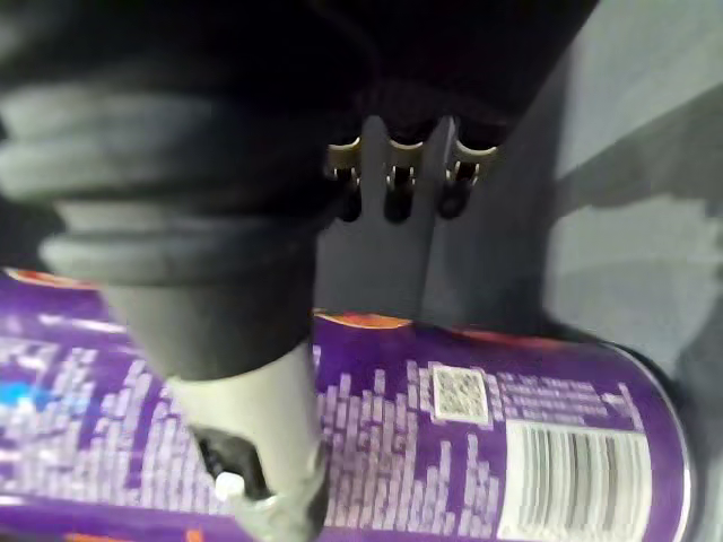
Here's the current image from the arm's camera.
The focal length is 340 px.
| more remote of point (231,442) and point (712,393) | Point (712,393) |
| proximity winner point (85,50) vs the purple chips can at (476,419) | Point (85,50) |
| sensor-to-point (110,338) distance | 3.2 inches |
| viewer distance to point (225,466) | 2.5 inches |
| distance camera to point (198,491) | 2.8 inches |
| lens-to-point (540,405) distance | 3.6 inches |
